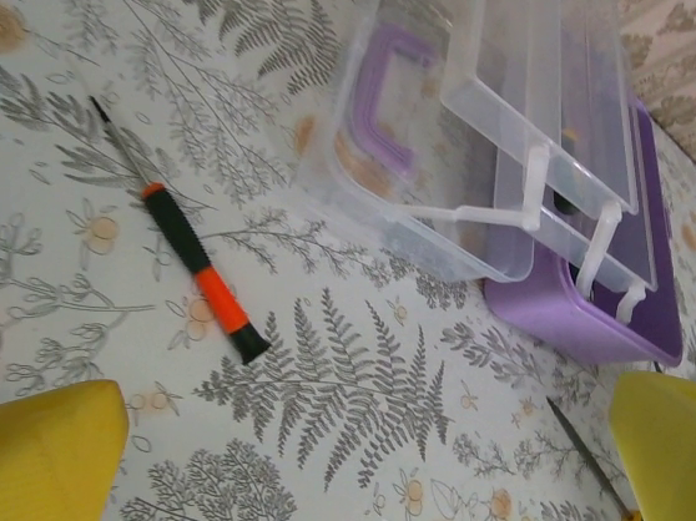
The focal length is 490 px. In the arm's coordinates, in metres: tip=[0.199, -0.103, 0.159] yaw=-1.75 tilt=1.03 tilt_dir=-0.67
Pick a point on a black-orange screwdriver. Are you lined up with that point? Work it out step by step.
Black-orange screwdriver: pixel (167, 215)
Where the gripper would land if lowered straight down: (151, 417)
Error right in the picture ≈ -0.008 m, ignoring height (the point only appears right of the landing spot because of the viewpoint)
Error up in the picture ≈ 0.088 m
Picture right, in the arm's axes = (cos(yaw), sin(yaw)) = (cos(-1.75), sin(-1.75)) = (-0.178, -0.984)
Picture up, in the arm's axes = (-sin(yaw), cos(yaw)) = (0.984, -0.178)
Move = error right × picture right + error up × picture up = -0.008 × (-0.178, -0.984) + 0.088 × (0.984, -0.178) = (0.088, -0.008) m
Target = tip + move = (0.199, -0.103) + (0.088, -0.008) = (0.287, -0.111) m
Distance to move = √(0.088² + (-0.008)²) = 0.088 m
Lined up (within 0.02 m)? 0.088 ≥ 0.02, so no
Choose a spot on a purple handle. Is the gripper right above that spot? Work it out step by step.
Purple handle: pixel (392, 40)
Where the gripper would land if lowered straight down: (151, 417)
Error right in the picture ≈ 0.139 m
Error up in the picture ≈ 0.277 m
Picture right, in the arm's axes = (cos(yaw), sin(yaw)) = (cos(-1.75), sin(-1.75)) = (-0.178, -0.984)
Picture up, in the arm's axes = (-sin(yaw), cos(yaw)) = (0.984, -0.178)
Move = error right × picture right + error up × picture up = 0.139 × (-0.178, -0.984) + 0.277 × (0.984, -0.178) = (0.248, -0.186) m
Target = tip + move = (0.199, -0.103) + (0.248, -0.186) = (0.447, -0.289) m
Distance to move = √(0.248² + (-0.186)²) = 0.310 m
Lined up (within 0.02 m)? 0.310 ≥ 0.02, so no
